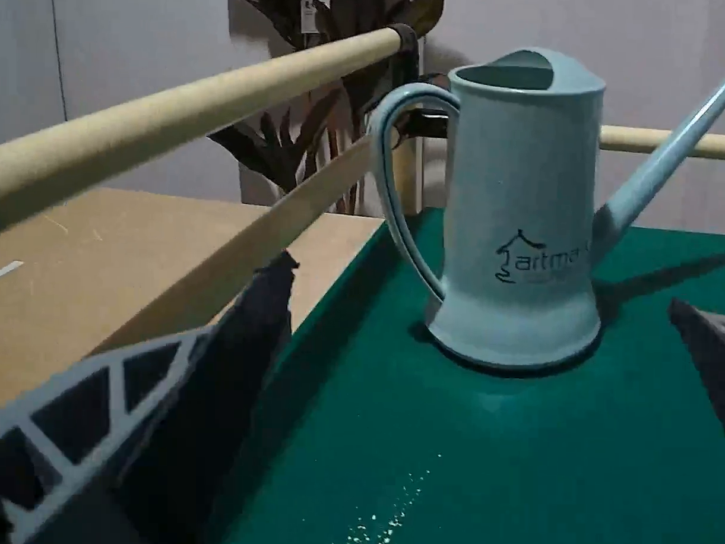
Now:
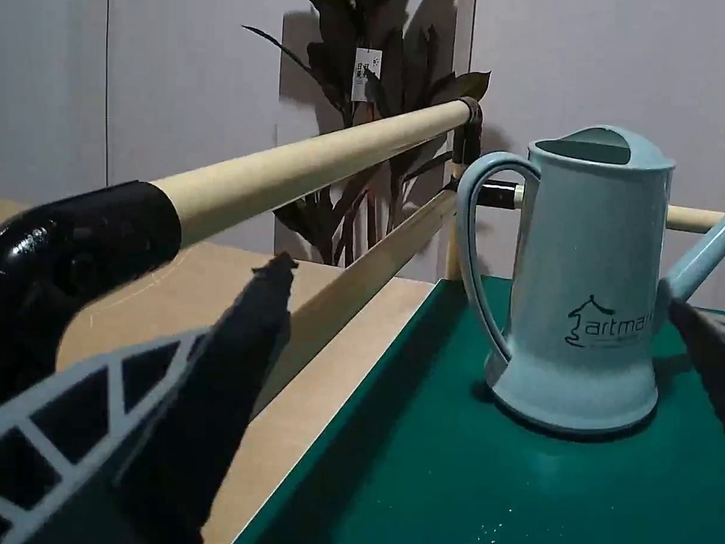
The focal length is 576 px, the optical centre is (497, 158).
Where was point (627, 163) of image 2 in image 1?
[551, 88]
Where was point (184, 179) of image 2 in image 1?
[5, 147]
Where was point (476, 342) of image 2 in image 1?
[416, 279]
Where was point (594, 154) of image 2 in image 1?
[518, 80]
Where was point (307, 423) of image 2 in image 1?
hidden
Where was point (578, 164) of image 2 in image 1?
[499, 92]
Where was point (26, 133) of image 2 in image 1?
out of view
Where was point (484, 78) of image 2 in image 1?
[439, 0]
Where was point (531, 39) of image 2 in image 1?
out of view
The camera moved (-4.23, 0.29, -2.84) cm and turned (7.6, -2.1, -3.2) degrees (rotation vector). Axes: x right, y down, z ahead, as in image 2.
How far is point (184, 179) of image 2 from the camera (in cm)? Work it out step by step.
Match in image 1: (5, 147)
Lens distortion: too large to triangulate
Depth by eye ≈ 20.4 cm
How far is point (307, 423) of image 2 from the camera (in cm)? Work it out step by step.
Match in image 1: hidden, so can't triangulate
Depth by eye ≈ 43.6 cm
